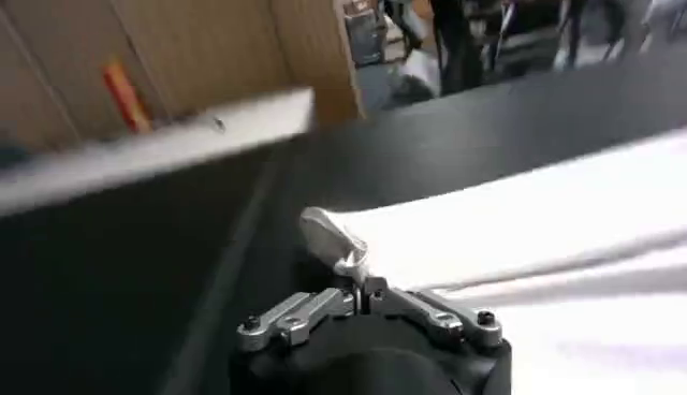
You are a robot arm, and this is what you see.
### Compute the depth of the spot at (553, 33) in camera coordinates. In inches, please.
The depth is 134 in.

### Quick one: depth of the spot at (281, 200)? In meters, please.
0.42 m or so.

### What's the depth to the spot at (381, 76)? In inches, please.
Maybe 189 in.

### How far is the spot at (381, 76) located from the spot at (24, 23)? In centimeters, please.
Close to 405 cm.

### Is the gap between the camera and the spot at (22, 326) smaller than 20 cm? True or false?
False

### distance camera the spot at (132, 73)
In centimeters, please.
Maybe 125 cm.

